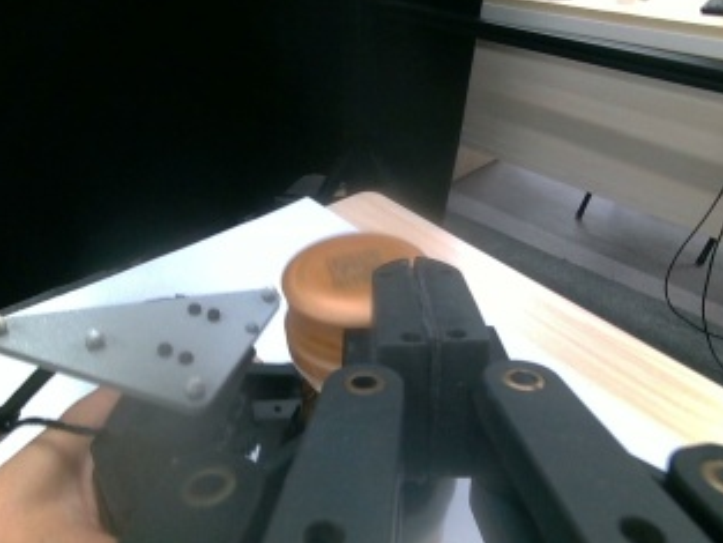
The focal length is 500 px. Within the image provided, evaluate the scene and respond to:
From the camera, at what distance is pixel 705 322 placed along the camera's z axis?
4.589ft

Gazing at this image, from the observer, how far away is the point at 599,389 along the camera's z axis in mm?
402

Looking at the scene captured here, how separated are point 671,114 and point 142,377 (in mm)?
1442

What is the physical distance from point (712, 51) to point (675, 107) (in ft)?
0.517

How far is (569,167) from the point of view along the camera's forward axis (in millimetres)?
1519

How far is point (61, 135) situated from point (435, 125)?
3.021ft

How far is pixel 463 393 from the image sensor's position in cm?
8.1

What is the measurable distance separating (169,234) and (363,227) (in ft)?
1.998

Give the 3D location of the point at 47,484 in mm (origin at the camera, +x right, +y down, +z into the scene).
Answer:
(-104, 70, 166)

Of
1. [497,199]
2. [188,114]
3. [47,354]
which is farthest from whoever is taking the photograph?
[497,199]

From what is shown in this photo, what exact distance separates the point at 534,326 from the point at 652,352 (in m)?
0.103

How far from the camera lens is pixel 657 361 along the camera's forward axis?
17.26 inches

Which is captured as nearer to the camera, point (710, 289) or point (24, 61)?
point (24, 61)

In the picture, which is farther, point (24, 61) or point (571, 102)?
point (571, 102)

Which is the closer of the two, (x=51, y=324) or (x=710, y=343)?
(x=51, y=324)

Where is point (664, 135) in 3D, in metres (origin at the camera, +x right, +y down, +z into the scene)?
(0.775, -0.350, 1.270)

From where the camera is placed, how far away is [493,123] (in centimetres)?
164.6

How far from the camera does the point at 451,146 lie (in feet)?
4.868

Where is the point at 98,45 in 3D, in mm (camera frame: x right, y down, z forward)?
(-422, -364, 803)

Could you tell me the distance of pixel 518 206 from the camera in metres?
1.943

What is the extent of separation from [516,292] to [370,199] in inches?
9.57

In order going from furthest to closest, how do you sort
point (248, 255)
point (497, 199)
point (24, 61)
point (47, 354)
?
1. point (497, 199)
2. point (24, 61)
3. point (248, 255)
4. point (47, 354)

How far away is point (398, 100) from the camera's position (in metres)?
1.266
